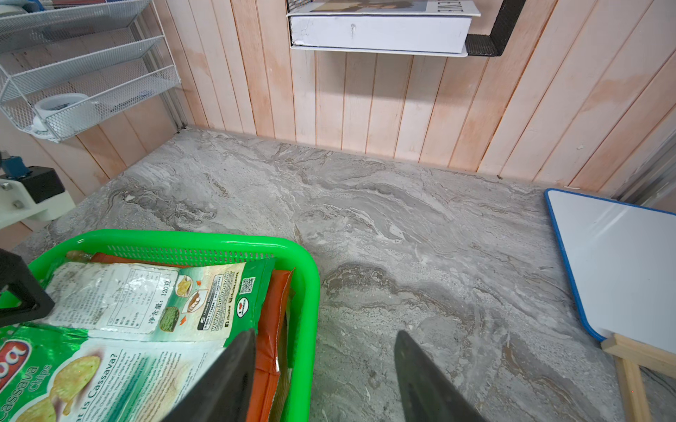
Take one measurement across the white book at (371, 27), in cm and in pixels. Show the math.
True span ≈ 25.8 cm
Edges: (290, 27), (468, 27)
Apparent span = 468 - 290 = 178 px
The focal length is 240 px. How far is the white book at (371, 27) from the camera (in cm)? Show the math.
Depth = focal length · true span / apparent span = 240 · 25.8 / 178 = 34.8 cm
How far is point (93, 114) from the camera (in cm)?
48.2
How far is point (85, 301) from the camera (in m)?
0.292
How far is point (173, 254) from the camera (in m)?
0.345
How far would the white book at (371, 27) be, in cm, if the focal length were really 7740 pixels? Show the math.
Depth = focal length · true span / apparent span = 7740 · 25.8 / 178 = 1121.9 cm
